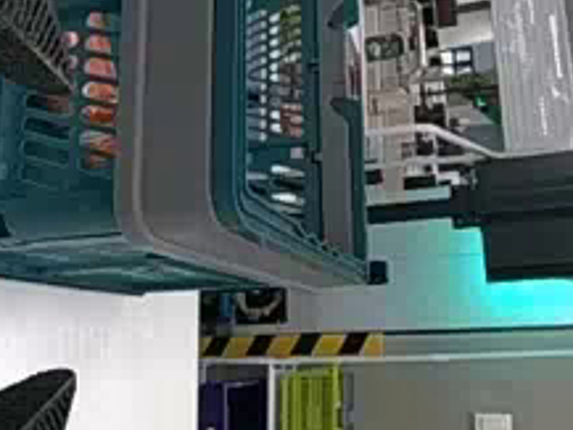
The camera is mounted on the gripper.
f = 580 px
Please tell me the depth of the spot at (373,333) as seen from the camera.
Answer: ~2.12 meters
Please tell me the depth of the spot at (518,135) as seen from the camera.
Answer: ~1.55 meters
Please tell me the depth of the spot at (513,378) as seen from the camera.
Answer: ~1.95 meters
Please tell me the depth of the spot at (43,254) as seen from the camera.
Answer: ~0.39 meters
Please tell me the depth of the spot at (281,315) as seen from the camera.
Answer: ~2.31 meters
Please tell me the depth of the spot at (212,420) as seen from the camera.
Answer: ~1.71 meters
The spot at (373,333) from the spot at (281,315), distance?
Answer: ~0.39 meters
